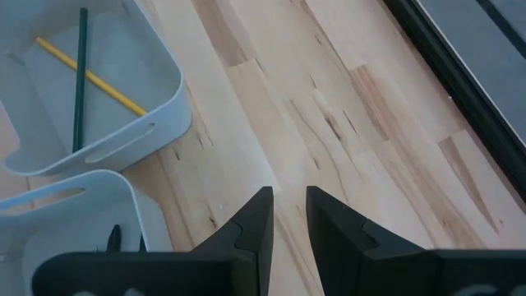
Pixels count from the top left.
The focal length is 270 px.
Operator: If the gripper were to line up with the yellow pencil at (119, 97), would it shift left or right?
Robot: Left.
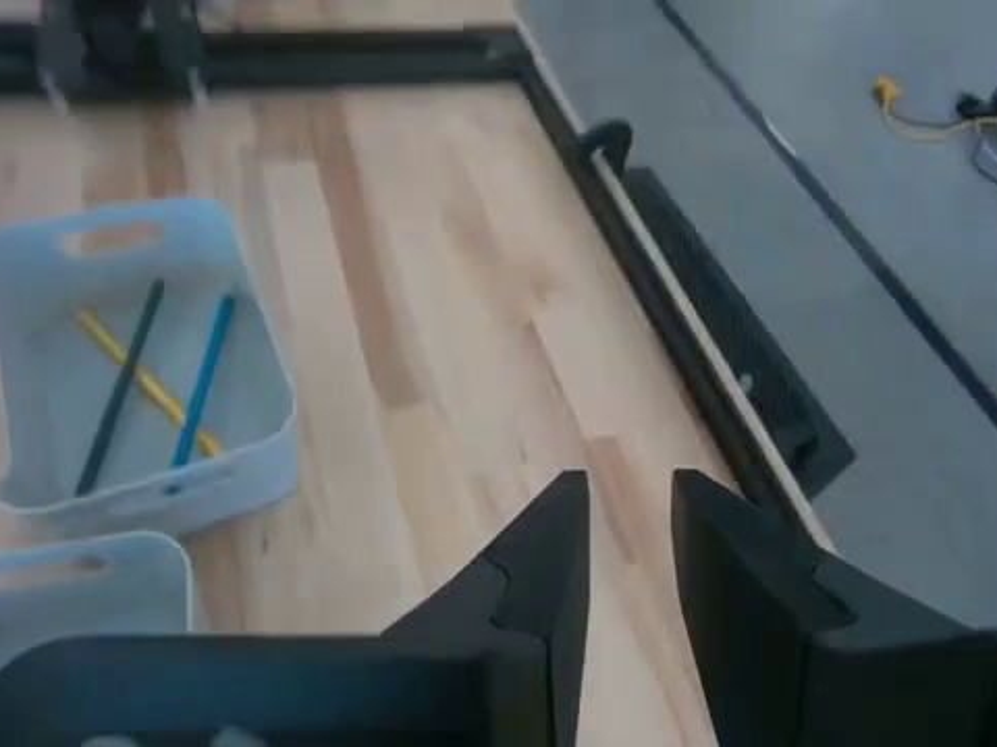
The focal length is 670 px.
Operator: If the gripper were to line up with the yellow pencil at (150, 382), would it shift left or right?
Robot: Left.
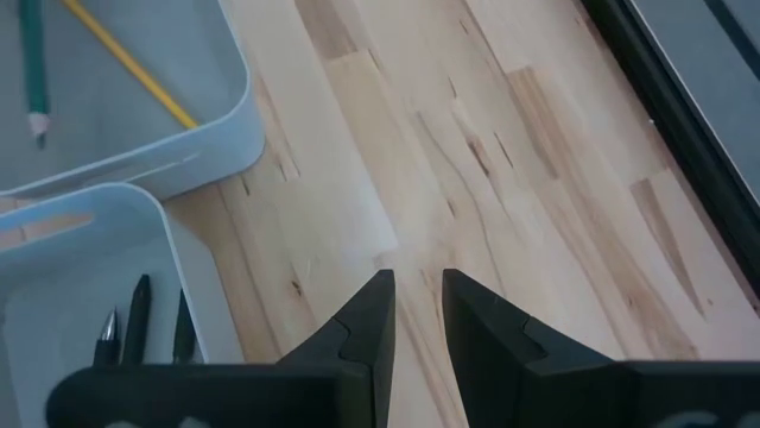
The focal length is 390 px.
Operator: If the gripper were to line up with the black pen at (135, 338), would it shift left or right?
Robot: Left.
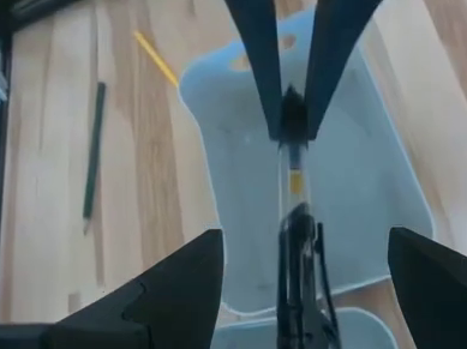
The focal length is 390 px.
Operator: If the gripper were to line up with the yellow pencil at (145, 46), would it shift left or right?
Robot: Left.
